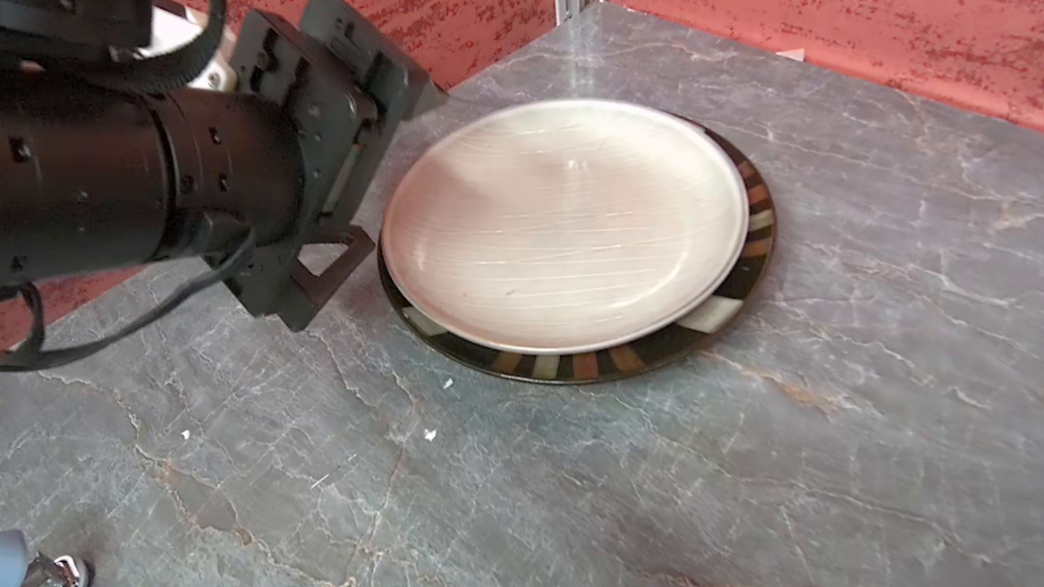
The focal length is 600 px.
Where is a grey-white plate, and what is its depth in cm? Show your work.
Pixel: (564, 225)
Opposite edges: (382, 249), (747, 203)
Apparent span = sqrt((747 - 382)**2 + (249 - 203)**2) = 368 px
Actual span ~ 20.1 cm
Depth = focal length * actual span / apparent span = 600 * 20.1 / 368 = 32.8 cm
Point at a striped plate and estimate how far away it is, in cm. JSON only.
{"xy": [572, 363], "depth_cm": 28.3}
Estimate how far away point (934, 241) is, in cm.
32.6
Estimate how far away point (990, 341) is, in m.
0.282
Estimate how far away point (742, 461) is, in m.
0.263
